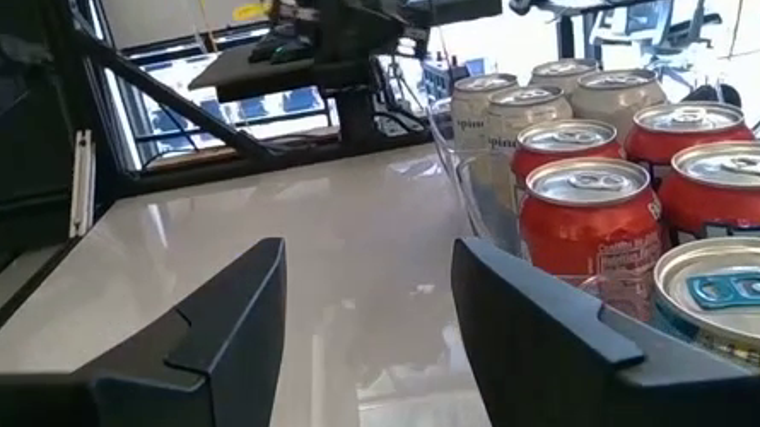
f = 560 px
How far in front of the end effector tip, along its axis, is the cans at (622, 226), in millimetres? 115 millimetres
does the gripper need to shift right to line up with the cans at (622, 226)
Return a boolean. true
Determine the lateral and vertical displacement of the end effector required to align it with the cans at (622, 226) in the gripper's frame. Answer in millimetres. right 117 millimetres and down 51 millimetres
